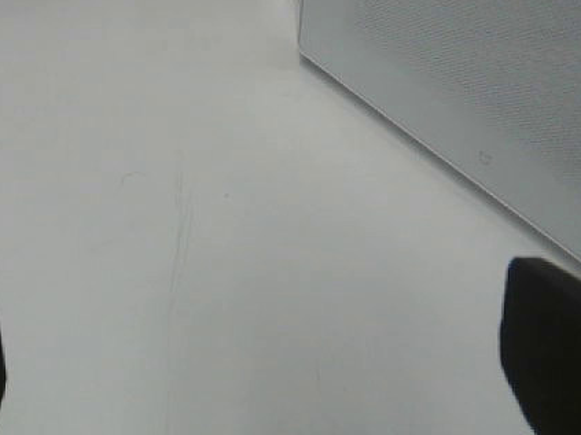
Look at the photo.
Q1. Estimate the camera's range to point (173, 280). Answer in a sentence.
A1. From the viewpoint of this photo, point (173, 280) is 16.8 inches away.

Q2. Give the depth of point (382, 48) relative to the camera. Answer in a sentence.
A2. The distance from the camera to point (382, 48) is 18.5 inches.

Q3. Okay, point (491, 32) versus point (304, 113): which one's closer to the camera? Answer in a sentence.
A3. From the camera's viewpoint, the closer of point (491, 32) and point (304, 113) is point (491, 32).

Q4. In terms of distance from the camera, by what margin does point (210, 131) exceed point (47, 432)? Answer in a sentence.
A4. Along the viewing axis, point (210, 131) lies beyond point (47, 432) by 5.4 inches.

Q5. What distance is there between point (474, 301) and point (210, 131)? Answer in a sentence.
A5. The real-world distance between point (474, 301) and point (210, 131) is approximately 8.7 inches.

